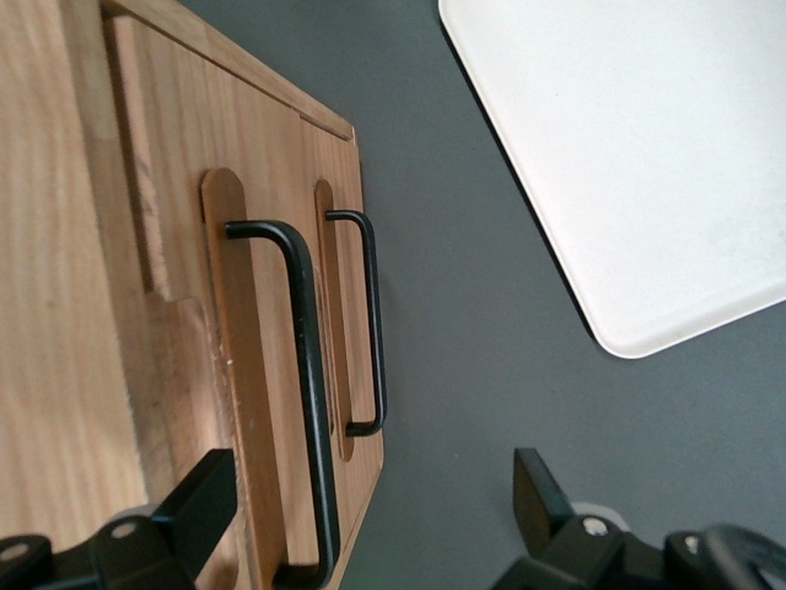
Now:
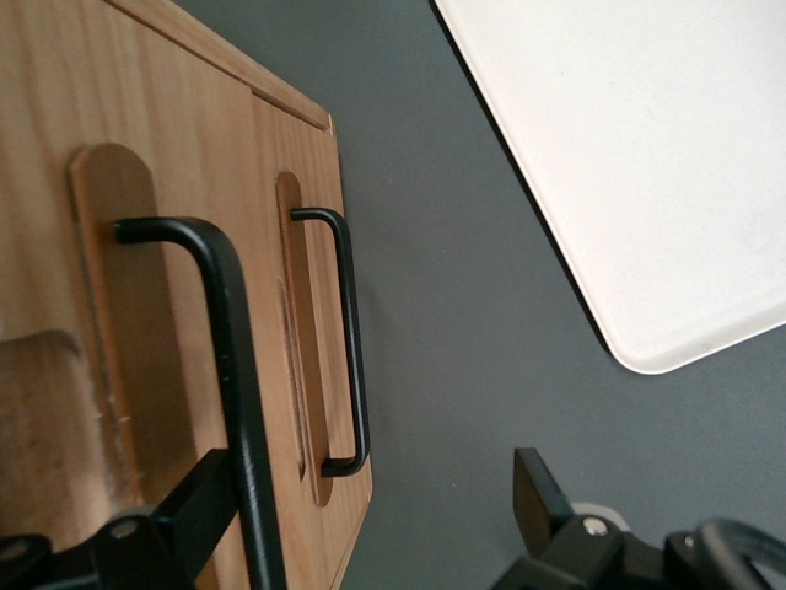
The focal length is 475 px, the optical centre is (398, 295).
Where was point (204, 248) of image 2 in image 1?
[288, 242]
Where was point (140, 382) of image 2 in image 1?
[238, 337]
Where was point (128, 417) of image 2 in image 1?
[231, 360]
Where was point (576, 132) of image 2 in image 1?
[568, 145]
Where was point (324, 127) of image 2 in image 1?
[349, 138]
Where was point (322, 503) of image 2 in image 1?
[346, 458]
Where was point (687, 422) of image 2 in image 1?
[662, 401]
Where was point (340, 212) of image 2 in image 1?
[363, 212]
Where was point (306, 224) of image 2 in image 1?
[336, 223]
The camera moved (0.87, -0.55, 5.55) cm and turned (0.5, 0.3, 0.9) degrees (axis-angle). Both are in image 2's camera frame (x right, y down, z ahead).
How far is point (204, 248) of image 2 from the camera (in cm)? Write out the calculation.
Match in image 1: (288, 242)
Lens distortion: small
Corrected for the turn = (288, 242) rotated by (-0.5, -0.3, -0.9) degrees = (285, 248)
Parallax in x = 285 − 204 = 81 px
Pixels from centre = 285 − 398 = -113 px
Depth = (focal length × move right − pixels from centre × move ahead) / parallax = (475 × 0.87 − (-113) × 5.55) / 81 = (413.25 − (-627.15)) / 81 = 1040.4 / 81 = 12.8 cm
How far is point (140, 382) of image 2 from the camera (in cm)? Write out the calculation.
Match in image 1: (238, 337)
Lens distortion: small
Corrected for the turn = (238, 337) rotated by (-0.5, -0.3, -0.9) degrees = (236, 344)
Parallax in x = 236 − 140 = 96 px
Pixels from centre = 236 − 398 = -162 px
Depth = (focal length × move right − pixels from centre × move ahead) / parallax = (475 × 0.87 − (-162) × 5.55) / 96 = (413.25 − (-899.1)) / 96 = 1312.35 / 96 = 13.7 cm
